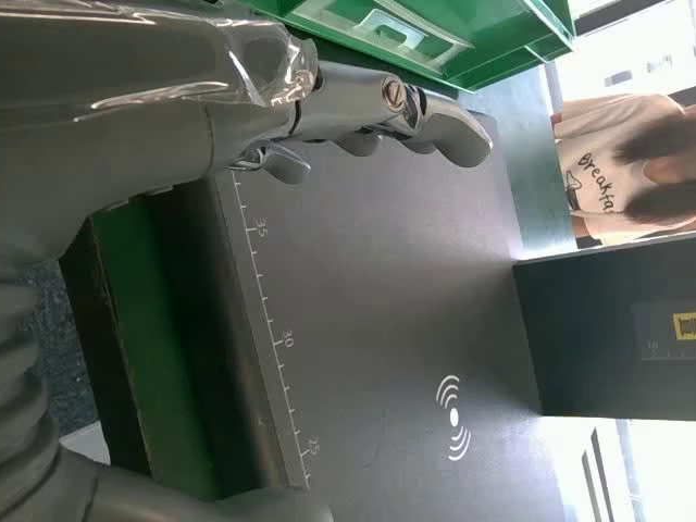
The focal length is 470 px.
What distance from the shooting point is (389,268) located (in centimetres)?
27.7

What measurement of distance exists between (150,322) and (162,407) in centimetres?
3.5

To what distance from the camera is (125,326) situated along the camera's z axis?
0.187 meters

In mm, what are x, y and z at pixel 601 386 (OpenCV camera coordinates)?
(218, 108, 394)

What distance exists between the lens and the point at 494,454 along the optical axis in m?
0.342

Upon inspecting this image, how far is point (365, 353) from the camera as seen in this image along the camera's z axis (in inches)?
9.69

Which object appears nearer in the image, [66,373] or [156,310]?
[156,310]

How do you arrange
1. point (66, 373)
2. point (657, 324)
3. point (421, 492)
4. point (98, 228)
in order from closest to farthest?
point (98, 228) < point (421, 492) < point (657, 324) < point (66, 373)

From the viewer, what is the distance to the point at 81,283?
0.190 metres

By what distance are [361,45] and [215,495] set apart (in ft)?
0.941

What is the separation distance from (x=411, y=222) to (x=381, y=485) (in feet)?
0.519

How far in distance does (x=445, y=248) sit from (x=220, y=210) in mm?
192

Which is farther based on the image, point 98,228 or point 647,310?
point 647,310

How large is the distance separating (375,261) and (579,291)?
0.224 m

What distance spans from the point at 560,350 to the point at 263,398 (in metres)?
0.313

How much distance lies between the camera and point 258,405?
0.629 feet

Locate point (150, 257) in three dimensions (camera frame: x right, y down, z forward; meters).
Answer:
(-0.081, -0.002, 0.197)

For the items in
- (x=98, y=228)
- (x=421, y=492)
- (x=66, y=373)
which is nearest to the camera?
(x=98, y=228)

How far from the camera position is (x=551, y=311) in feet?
1.351

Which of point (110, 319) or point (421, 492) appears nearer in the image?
point (110, 319)

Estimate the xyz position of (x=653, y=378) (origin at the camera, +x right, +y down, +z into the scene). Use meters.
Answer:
(0.247, 0.095, 0.369)

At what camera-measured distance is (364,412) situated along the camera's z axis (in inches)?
9.31

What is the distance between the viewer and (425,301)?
0.303 m
